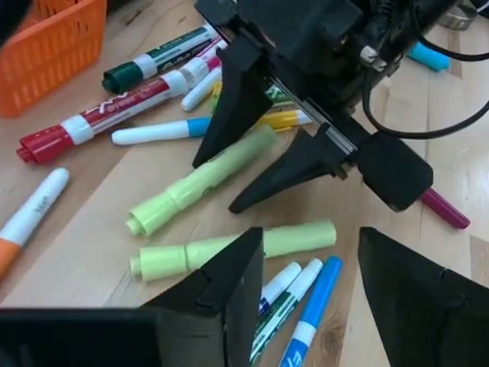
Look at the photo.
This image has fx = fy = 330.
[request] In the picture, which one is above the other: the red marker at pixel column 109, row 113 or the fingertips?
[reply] The red marker at pixel column 109, row 113 appears above the fingertips in the picture.
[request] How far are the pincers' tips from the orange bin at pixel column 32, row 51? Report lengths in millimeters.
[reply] 206 millimeters in a straight line.
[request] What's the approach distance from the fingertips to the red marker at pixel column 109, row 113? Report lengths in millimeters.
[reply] Estimated 123 millimeters.
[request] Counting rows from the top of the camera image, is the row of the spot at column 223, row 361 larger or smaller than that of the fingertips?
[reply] The row number is larger for the spot at column 223, row 361.
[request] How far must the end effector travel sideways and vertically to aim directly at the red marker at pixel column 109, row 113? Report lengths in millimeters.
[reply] 125 millimeters to the left and 27 millimeters up should do it.
